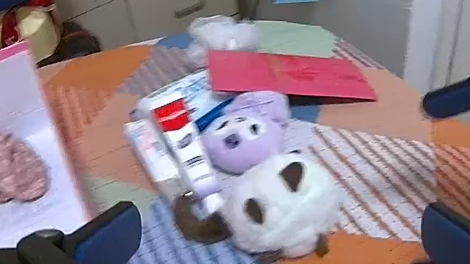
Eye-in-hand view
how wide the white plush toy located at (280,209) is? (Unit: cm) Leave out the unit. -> 8.4
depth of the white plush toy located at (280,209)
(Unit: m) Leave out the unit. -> 0.294
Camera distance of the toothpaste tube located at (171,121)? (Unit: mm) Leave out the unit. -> 405
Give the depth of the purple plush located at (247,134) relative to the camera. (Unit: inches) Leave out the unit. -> 15.3
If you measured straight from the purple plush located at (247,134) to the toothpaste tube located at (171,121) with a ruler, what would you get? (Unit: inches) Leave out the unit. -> 2.9
